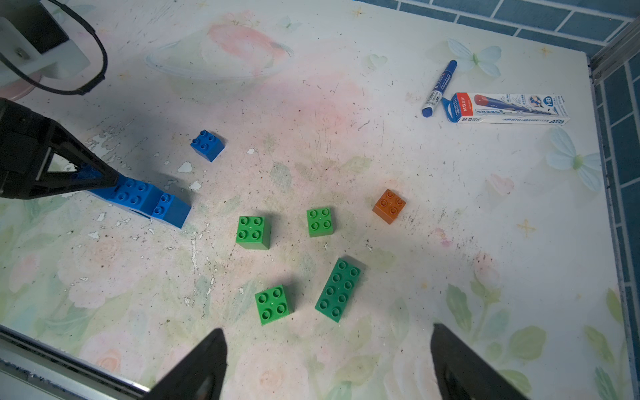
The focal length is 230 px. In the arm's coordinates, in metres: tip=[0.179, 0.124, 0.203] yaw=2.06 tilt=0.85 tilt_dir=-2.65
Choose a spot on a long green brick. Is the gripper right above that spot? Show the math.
Long green brick: at (339, 290)
Spot straight below the gripper: (325, 314)
Error right in the image ≈ 0.016 m
Error up in the image ≈ 0.024 m
Image right, in the arm's axes = (cos(yaw), sin(yaw)) = (cos(2.06), sin(2.06)) = (-0.470, 0.883)
Image up, in the arm's axes = (-sin(yaw), cos(yaw)) = (-0.883, -0.470)
Move = error right · image right + error up · image up = 0.016 · (-0.470, 0.883) + 0.024 · (-0.883, -0.470) = (-0.029, 0.003) m
New position = tip + move = (0.179, 0.124) + (-0.029, 0.003) = (0.150, 0.127) m
Length of the move = √((-0.029)² + 0.003²) = 0.029 m
Lined up (within 0.02 m)? 0.029 ≥ 0.02, so no
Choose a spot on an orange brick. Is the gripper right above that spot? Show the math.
Orange brick: at (389, 205)
Spot straight below the gripper: (325, 314)
Error right in the image ≈ 0.086 m
Error up in the image ≈ 0.126 m
Image right, in the arm's axes = (cos(yaw), sin(yaw)) = (cos(2.06), sin(2.06)) = (-0.470, 0.883)
Image up, in the arm's axes = (-sin(yaw), cos(yaw)) = (-0.883, -0.470)
Move = error right · image right + error up · image up = 0.086 · (-0.470, 0.883) + 0.126 · (-0.883, -0.470) = (-0.152, 0.017) m
New position = tip + move = (0.179, 0.124) + (-0.152, 0.017) = (0.027, 0.141) m
Length of the move = √((-0.152)² + 0.017²) = 0.153 m
Lined up (within 0.02 m)? 0.153 ≥ 0.02, so no
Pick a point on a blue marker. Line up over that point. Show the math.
Blue marker: at (438, 88)
Spot straight below the gripper: (325, 314)
Error right in the image ≈ 0.186 m
Error up in the image ≈ 0.320 m
Image right, in the arm's axes = (cos(yaw), sin(yaw)) = (cos(2.06), sin(2.06)) = (-0.470, 0.883)
Image up, in the arm's axes = (-sin(yaw), cos(yaw)) = (-0.883, -0.470)
Move = error right · image right + error up · image up = 0.186 · (-0.470, 0.883) + 0.320 · (-0.883, -0.470) = (-0.370, 0.014) m
New position = tip + move = (0.179, 0.124) + (-0.370, 0.014) = (-0.191, 0.138) m
Length of the move = √((-0.370)² + 0.014²) = 0.370 m
Lined up to begin with (within 0.02 m)? 0.370 ≥ 0.02, so no
